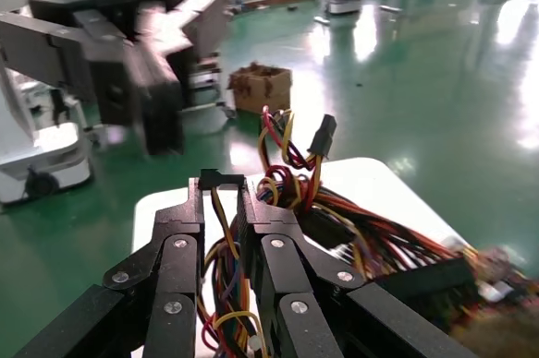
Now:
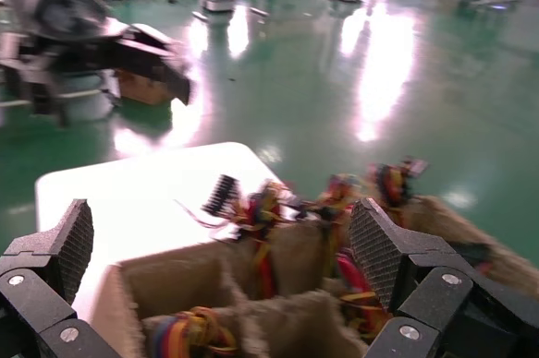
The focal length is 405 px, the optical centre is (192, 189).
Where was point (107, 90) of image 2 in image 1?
[223, 103]
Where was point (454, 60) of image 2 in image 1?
out of view
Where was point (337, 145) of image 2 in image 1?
[497, 156]
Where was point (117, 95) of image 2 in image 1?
[233, 107]
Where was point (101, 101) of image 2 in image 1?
[216, 115]
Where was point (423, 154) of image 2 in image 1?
out of view
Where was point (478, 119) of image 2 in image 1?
out of view
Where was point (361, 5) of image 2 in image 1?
out of view
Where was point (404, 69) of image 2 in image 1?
out of view
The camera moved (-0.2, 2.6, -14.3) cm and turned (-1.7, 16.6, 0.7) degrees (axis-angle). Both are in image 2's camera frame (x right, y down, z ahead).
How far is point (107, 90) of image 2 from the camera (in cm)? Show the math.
In image 1: (223, 103)
Lens distortion: small
Without the rotation = (223, 103) rotated by (1.7, -16.6, -0.7) degrees = (103, 89)
Shift in x = 103 - 107 = -4 px, too small to triangulate
Depth by eye ≈ 320.1 cm
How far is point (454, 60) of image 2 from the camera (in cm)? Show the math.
In image 1: out of view, so can't triangulate
Depth by eye ≈ 424.0 cm
